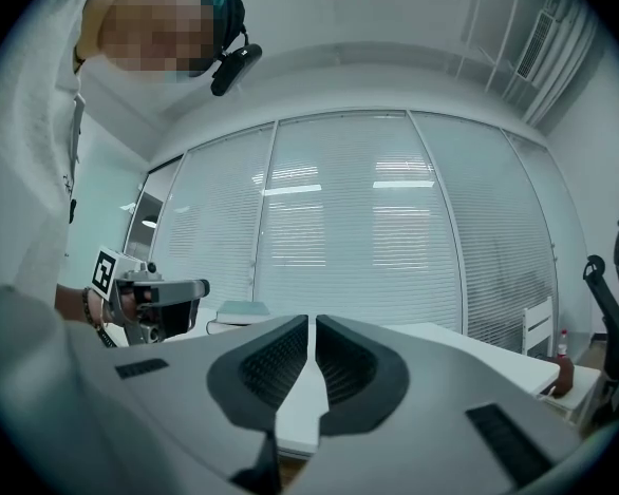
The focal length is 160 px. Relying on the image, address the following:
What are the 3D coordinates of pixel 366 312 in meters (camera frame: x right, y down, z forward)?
(0.261, 0.308, 0.697)

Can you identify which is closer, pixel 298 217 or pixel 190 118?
pixel 298 217

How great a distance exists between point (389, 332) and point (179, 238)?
4.649 ft

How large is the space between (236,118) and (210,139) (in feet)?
1.117

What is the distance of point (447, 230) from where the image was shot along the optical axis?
0.689 meters

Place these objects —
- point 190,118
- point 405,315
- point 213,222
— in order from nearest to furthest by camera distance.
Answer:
point 405,315 < point 213,222 < point 190,118

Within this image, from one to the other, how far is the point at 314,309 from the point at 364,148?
102.0 cm

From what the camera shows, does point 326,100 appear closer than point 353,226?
No

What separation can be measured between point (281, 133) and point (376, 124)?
0.741 meters

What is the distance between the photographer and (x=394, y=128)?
898 millimetres

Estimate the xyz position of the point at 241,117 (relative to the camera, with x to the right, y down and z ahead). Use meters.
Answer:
(-0.692, -1.289, 1.231)

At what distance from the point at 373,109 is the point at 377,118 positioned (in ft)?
0.338

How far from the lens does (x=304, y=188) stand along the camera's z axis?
2.976ft

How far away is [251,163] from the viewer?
1048mm

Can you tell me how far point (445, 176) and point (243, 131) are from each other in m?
1.621

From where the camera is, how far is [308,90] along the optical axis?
1.153m

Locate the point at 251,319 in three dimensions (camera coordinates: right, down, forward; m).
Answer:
(-0.185, 0.234, 0.481)

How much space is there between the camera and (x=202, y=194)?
107.7 cm

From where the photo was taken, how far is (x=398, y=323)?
65.5cm

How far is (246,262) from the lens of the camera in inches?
34.08

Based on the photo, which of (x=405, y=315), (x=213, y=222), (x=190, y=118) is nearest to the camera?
(x=405, y=315)

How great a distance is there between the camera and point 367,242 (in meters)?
0.769
